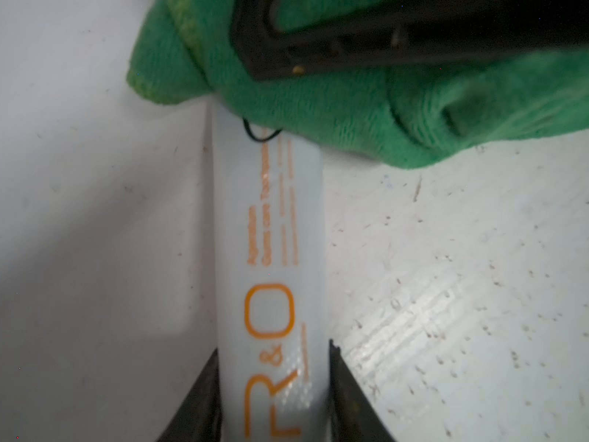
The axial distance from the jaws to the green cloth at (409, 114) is 6 mm.
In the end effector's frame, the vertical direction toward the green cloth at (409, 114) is up.
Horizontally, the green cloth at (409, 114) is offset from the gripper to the right.
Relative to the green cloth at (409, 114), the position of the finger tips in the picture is lower.
